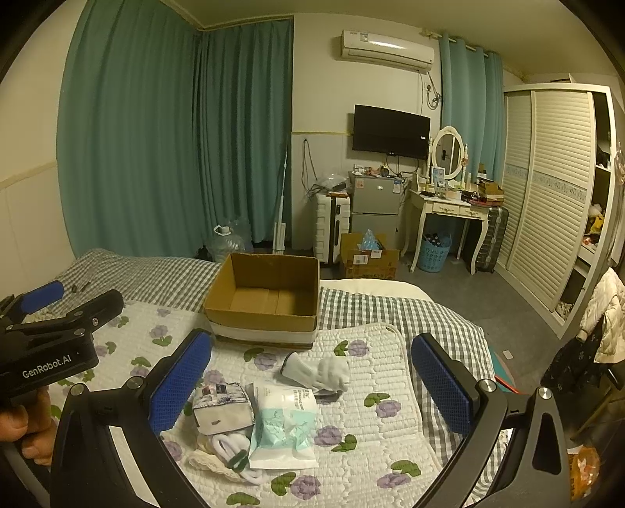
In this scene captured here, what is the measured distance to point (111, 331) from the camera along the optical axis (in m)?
0.43

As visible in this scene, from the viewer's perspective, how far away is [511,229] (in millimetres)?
1855

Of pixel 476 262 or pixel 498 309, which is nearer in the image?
pixel 498 309

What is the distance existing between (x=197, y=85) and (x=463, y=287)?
3.13 meters

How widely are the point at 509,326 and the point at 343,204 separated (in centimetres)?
168.0

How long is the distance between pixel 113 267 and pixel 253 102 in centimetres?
190.1

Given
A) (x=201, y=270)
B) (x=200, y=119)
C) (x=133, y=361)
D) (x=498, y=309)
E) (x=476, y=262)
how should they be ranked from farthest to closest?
(x=476, y=262)
(x=200, y=119)
(x=498, y=309)
(x=201, y=270)
(x=133, y=361)

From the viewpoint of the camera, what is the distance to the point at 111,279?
619 mm

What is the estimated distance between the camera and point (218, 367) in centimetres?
42.9

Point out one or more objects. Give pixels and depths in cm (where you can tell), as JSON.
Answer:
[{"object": "cream lace-edged cloth", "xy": [211, 465]}, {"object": "sealed white-and-teal pouch", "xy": [283, 426], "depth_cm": 29.1}]

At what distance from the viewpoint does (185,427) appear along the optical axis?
0.969 feet

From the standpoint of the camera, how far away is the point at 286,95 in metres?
1.85

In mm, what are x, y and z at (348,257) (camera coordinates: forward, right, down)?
(1720, 253, -36)

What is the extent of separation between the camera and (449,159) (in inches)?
75.97

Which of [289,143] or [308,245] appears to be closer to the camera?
[289,143]

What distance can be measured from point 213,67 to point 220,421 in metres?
2.67

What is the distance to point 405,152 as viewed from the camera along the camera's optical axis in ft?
6.39

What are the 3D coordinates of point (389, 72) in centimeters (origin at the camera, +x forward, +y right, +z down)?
(164.7, 71.4, -177.7)
